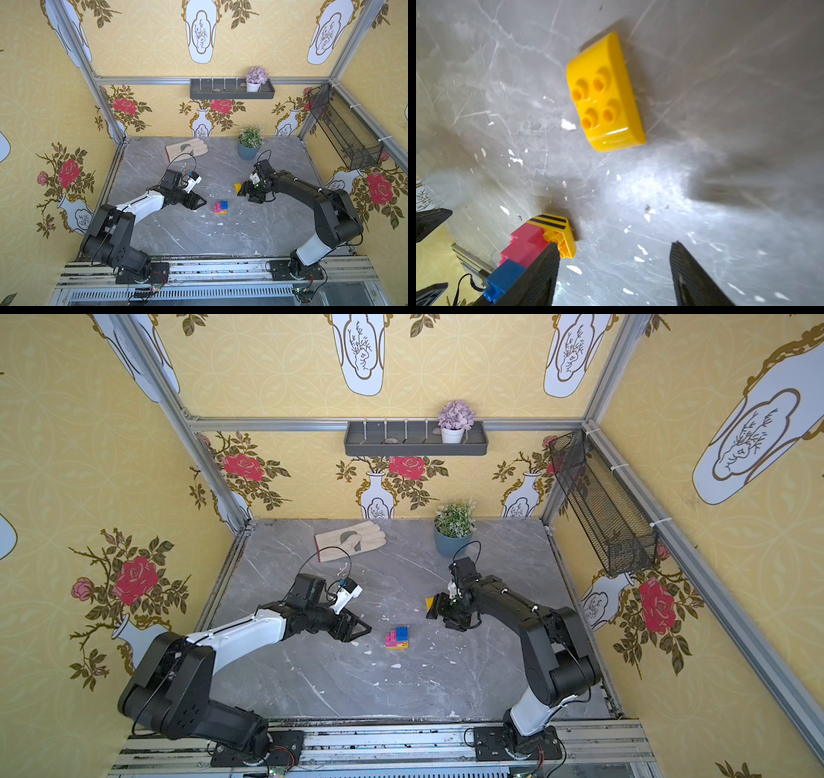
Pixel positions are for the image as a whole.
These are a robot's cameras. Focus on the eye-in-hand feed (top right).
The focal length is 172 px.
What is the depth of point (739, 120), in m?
0.089
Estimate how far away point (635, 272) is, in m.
0.170
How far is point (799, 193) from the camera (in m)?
0.087
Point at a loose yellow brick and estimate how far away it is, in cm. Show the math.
Pixel: (606, 92)
Edges: (574, 103), (631, 87)
Size in the image = √((631 − 574)² + (103 − 87)²) = 59 px
Actual size ≈ 3.7 cm
Depth = focal length × actual size / size in the image = 172 × 3.7 / 59 = 10.8 cm
